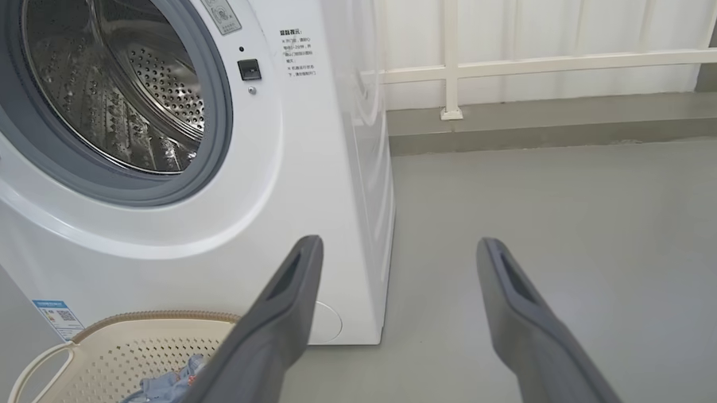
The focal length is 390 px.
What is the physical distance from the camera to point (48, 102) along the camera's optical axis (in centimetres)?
53.8

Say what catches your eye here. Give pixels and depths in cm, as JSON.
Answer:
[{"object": "white railing", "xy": [594, 62], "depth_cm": 109.5}]

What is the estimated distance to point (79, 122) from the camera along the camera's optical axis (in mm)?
573

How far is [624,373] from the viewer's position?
21.43 inches

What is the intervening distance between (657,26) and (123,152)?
1369mm

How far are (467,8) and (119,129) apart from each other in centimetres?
95.7

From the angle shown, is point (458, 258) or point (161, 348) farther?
point (458, 258)

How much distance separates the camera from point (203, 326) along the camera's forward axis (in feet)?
1.946

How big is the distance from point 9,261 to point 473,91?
121.3 cm

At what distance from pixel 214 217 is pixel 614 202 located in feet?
2.837

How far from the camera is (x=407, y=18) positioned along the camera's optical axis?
3.699 ft

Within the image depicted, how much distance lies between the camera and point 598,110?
1.158 metres

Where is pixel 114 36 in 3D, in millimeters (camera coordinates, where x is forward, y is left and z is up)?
(661, 407, 274)

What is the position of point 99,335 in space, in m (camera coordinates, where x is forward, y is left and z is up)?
(0.595, 0.374, -0.193)

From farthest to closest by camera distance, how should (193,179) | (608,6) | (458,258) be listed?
(608,6) → (458,258) → (193,179)

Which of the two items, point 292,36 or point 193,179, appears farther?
point 193,179

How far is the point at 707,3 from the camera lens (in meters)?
0.993

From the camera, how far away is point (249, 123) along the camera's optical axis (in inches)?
18.16
